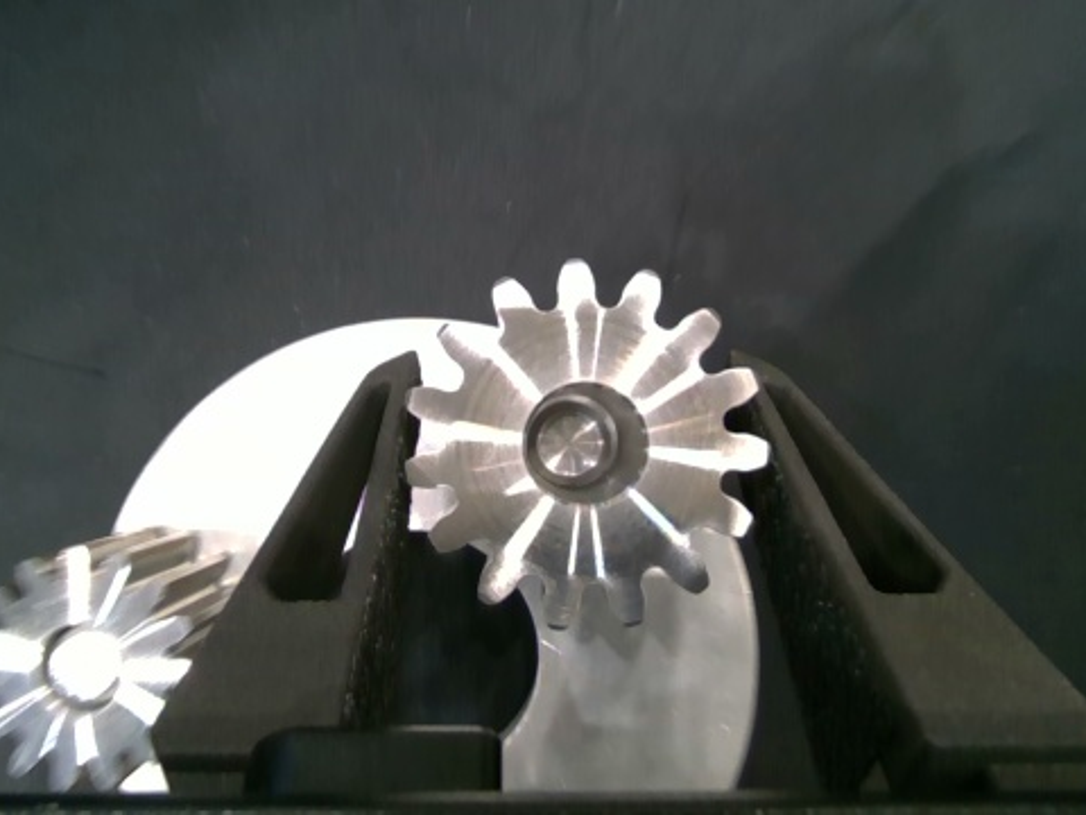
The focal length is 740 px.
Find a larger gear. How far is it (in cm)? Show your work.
Pixel: (580, 451)
Edges: (421, 443), (765, 443)
Apparent size = 765 - 421 = 344 px
Actual size ≈ 4.5 cm
Distance = focal length · actual size / apparent size = 740 · 4.5 / 344 = 9.7 cm
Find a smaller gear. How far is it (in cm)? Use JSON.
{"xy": [102, 614], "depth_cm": 12.2}
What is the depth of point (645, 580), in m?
0.139
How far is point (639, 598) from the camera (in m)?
0.095
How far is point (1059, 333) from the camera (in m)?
0.149
